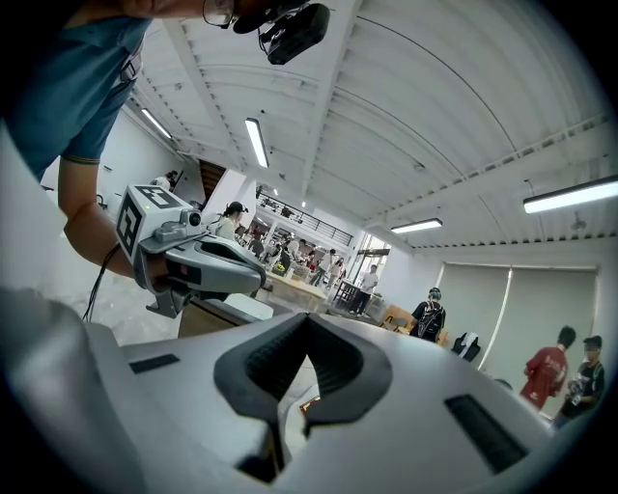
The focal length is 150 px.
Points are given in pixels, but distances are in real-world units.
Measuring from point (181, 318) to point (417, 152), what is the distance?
263.9 centimetres

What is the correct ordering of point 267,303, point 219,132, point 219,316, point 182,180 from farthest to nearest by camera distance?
point 182,180 > point 219,132 > point 267,303 > point 219,316

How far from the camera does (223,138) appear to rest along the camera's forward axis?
2459 mm

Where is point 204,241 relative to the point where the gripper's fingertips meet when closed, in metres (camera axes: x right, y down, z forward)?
(-0.132, -0.060, 0.060)

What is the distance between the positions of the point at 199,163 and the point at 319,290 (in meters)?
5.416

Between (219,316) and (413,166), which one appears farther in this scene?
(413,166)

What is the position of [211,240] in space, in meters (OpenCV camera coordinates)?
(-0.133, -0.008, 0.177)

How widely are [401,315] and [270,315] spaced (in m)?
3.801

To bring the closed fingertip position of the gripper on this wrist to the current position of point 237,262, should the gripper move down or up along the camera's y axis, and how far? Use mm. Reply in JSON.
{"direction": "up", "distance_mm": 35}

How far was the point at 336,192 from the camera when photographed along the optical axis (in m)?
3.094

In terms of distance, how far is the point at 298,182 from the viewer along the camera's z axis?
3.369m

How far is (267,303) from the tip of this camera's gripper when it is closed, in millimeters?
1265

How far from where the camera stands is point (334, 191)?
10.176 ft

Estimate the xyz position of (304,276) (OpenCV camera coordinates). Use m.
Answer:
(-0.173, 0.890, 4.315)

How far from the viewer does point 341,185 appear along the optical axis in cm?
275.2

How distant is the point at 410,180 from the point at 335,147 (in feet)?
3.826

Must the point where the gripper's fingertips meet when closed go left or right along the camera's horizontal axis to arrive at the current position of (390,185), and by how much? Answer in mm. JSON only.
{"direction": "right", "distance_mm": 1279}

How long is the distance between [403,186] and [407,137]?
0.902 metres

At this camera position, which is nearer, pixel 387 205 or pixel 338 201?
pixel 387 205

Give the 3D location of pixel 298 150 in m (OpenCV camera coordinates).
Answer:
(-0.196, -1.625, 2.221)

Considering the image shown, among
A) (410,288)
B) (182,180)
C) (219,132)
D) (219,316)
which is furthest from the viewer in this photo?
(182,180)

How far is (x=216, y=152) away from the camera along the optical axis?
3.355 metres

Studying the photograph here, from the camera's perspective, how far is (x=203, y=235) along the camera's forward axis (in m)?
0.181

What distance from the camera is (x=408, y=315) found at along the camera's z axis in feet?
10.257

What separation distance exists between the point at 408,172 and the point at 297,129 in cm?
162.2

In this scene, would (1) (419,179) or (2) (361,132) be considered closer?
(2) (361,132)

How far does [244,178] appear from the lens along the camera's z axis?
149.28 inches
